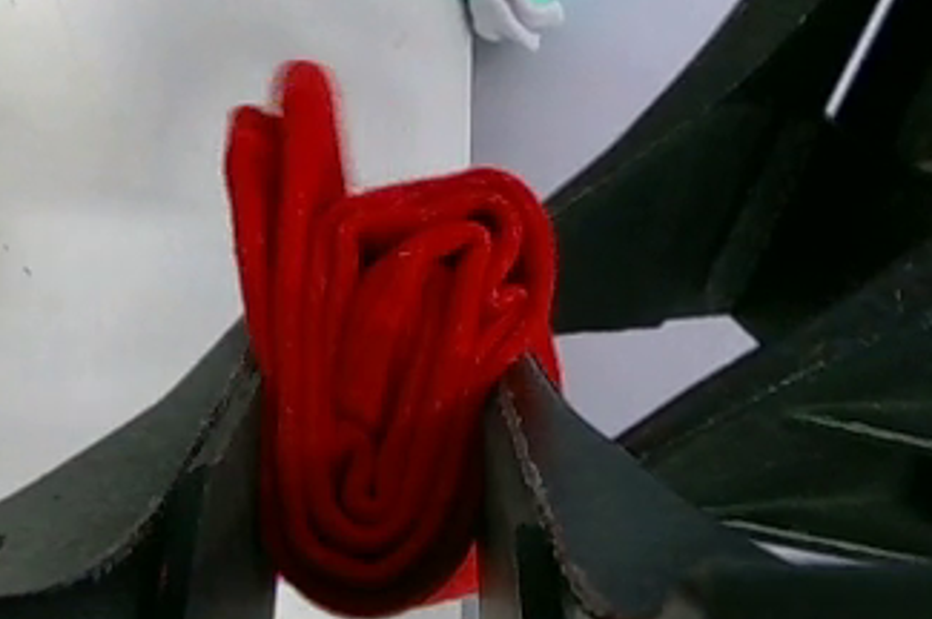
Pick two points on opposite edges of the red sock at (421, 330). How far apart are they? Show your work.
True span ≈ 3.4 cm
Endpoints: (252, 348), (549, 318)
Span in pixels = √((549 − 252)² + (348 − 318)²) = 299 px
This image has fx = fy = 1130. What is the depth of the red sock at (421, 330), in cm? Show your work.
Distance from the camera = focal length × true span ÷ span in pixels = 1130 × 3.4 ÷ 299 = 12.8 cm
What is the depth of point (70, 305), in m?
0.307
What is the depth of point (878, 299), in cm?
17.0
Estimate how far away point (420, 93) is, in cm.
58.2
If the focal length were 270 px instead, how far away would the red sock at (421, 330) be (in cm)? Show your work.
Distance from the camera = focal length × true span ÷ span in pixels = 270 × 3.4 ÷ 299 = 3.1 cm
